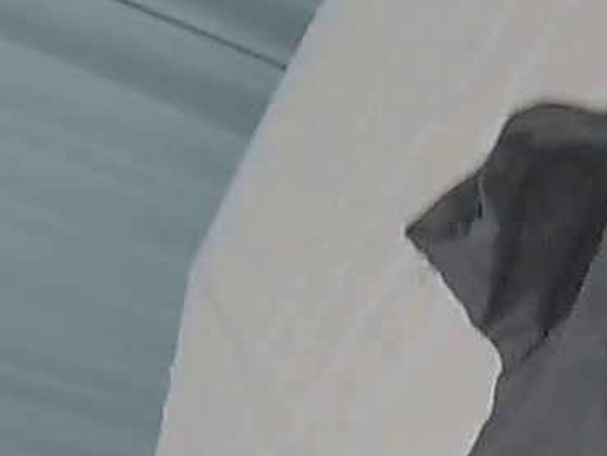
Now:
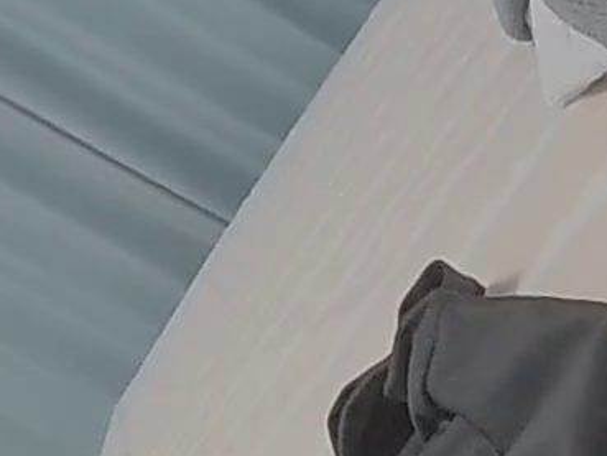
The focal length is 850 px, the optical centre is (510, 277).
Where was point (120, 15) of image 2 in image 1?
out of view
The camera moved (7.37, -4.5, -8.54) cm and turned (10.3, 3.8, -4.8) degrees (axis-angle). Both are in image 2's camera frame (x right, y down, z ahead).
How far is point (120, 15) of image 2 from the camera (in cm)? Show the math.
Same point in image 1: out of view, so can't triangulate
Depth ≈ 142.1 cm
